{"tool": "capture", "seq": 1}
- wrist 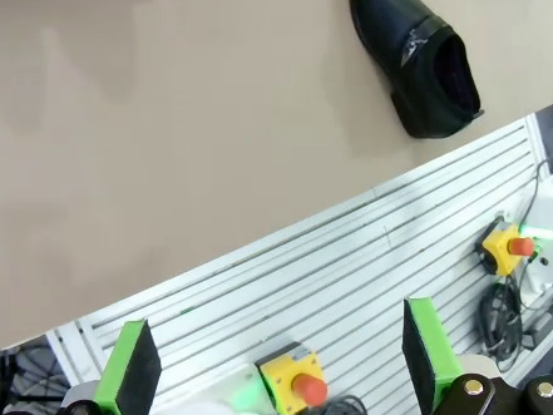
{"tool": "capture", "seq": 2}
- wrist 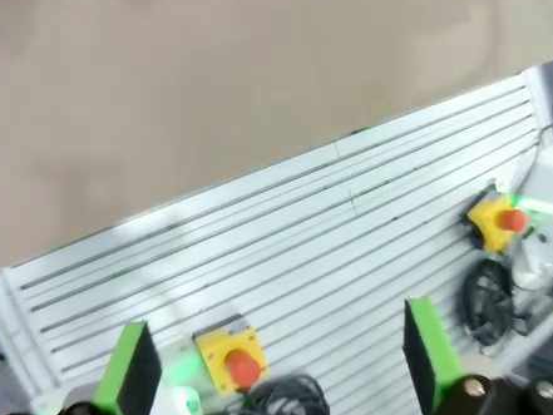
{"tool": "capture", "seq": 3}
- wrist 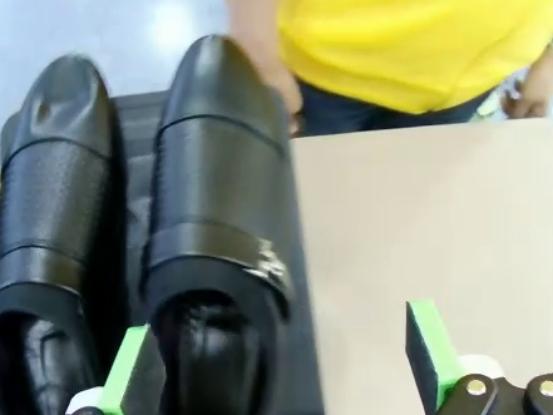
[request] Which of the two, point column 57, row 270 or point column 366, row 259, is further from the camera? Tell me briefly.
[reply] That's point column 366, row 259.
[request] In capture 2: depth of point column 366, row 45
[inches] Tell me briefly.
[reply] I'd estimate 19.6 in.
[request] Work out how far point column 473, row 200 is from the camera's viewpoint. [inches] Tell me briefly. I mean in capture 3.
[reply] Depth: 17.7 in.
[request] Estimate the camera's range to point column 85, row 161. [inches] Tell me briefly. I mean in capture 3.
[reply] Around 10.0 in.
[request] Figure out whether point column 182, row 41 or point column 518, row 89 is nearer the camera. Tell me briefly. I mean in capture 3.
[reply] It looks like point column 518, row 89 is nearer.
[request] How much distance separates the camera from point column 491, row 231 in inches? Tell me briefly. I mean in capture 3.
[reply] Its depth is about 17.4 in.
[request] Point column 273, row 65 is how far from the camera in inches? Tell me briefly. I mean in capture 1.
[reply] The depth is 19.4 in.
